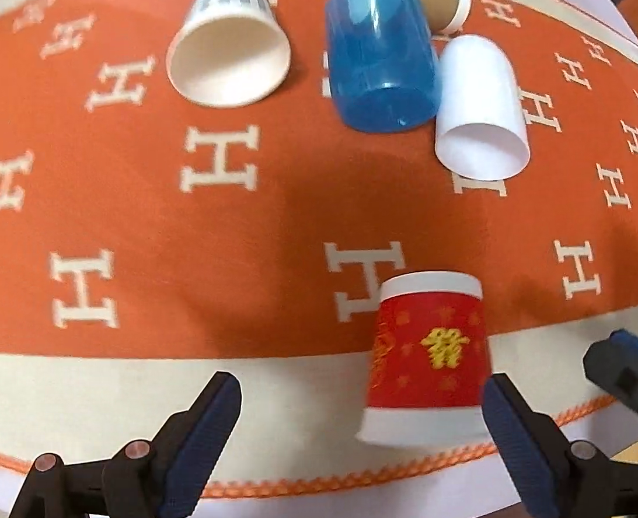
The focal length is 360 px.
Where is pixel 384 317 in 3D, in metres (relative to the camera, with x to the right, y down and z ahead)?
(0.031, 0.028, 0.167)

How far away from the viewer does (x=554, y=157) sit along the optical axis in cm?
25.4

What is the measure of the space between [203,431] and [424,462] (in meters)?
0.156

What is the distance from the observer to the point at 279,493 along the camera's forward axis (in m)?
0.172

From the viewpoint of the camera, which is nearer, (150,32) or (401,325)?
(401,325)

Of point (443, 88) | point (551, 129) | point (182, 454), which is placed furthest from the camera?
point (551, 129)

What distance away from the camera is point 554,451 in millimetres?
63

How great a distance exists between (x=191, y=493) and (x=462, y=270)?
0.197 m

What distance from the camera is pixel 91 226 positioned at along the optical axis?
0.631ft

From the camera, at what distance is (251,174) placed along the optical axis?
0.698 ft

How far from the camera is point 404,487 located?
0.181m

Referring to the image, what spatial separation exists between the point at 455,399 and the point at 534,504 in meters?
0.075

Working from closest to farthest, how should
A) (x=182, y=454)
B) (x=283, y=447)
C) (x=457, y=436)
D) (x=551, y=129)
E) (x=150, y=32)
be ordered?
(x=182, y=454) < (x=457, y=436) < (x=283, y=447) < (x=150, y=32) < (x=551, y=129)

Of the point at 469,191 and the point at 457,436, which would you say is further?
the point at 469,191

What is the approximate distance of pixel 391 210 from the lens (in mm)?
219

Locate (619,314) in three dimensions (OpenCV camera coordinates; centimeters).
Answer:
(25.9, 4.6, 22.9)

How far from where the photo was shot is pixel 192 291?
0.193 meters

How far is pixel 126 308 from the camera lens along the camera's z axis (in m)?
0.185

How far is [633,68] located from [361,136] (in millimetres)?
527

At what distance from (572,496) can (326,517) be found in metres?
0.166

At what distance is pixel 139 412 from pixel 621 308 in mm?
376

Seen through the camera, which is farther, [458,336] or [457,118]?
[457,118]

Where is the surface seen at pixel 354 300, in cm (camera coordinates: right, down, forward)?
(2.0, 2.4, 20.3)
